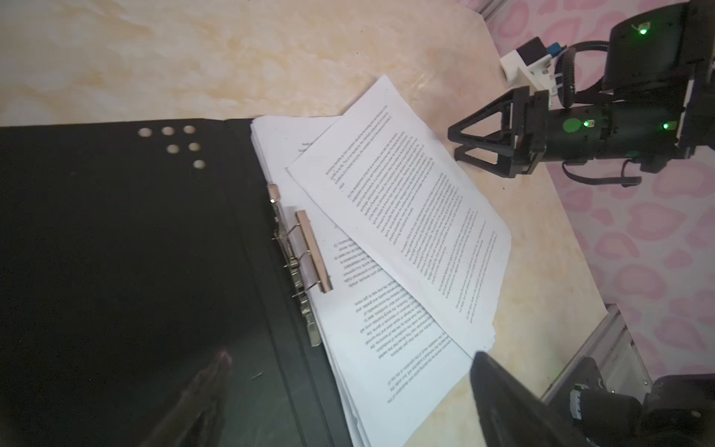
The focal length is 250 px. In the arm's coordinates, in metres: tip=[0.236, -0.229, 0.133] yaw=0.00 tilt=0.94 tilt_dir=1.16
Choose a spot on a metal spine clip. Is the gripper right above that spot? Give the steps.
Metal spine clip: pixel (281, 233)
Going straight down, the gripper lands at: (269, 347)
Error right in the image ≈ -0.001 m
Error up in the image ≈ 0.084 m
Image right, in the arm's axes = (cos(yaw), sin(yaw)) = (cos(0.00), sin(0.00)) = (1.000, 0.000)
Image up, in the arm's axes = (-sin(yaw), cos(yaw)) = (0.000, 1.000)
Move = error right × image right + error up × image up = -0.001 × (1.000, 0.000) + 0.084 × (0.000, 1.000) = (-0.001, 0.084) m
New position = tip + move = (0.236, -0.229) + (-0.001, 0.084) = (0.235, -0.145) m
Length of the move = √((-0.001)² + 0.084²) = 0.084 m
Lined up (within 0.02 m)? 0.084 ≥ 0.02, so no
